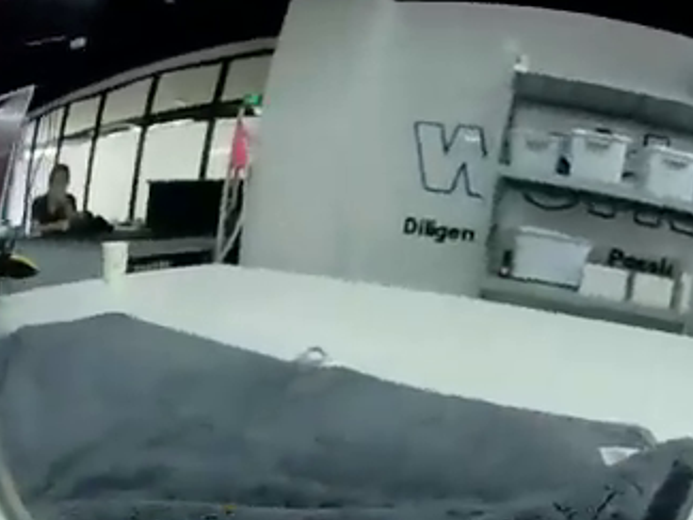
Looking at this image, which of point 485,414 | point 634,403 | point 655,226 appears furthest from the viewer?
point 655,226

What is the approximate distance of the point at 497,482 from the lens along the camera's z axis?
240 mm

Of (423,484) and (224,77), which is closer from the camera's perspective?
(423,484)

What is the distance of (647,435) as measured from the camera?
1.003 ft

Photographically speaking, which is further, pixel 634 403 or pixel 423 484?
pixel 634 403

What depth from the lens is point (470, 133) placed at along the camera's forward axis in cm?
273.9

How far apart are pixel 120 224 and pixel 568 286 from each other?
10.539ft

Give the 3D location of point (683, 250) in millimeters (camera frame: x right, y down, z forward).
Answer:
(2010, -138, 2204)

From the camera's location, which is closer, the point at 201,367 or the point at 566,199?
the point at 201,367

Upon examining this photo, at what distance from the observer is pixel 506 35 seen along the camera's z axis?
264.2 cm

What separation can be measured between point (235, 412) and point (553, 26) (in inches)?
121.74

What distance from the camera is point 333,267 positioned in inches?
120.27

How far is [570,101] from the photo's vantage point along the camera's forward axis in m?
2.287

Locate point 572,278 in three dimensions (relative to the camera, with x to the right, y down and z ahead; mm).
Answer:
(1180, 74, 2172)

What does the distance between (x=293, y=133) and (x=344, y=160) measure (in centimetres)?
45.0

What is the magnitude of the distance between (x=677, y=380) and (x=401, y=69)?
9.212 ft

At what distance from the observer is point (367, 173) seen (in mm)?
2985

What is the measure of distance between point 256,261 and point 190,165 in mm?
1779

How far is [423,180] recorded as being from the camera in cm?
285.8

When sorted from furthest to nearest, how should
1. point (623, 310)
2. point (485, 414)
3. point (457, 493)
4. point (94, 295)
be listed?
point (623, 310)
point (94, 295)
point (485, 414)
point (457, 493)

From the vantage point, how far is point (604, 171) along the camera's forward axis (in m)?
1.853

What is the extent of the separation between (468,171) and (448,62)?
30.88 inches

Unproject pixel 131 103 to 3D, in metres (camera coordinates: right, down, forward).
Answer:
(-2.682, -1.919, 4.768)
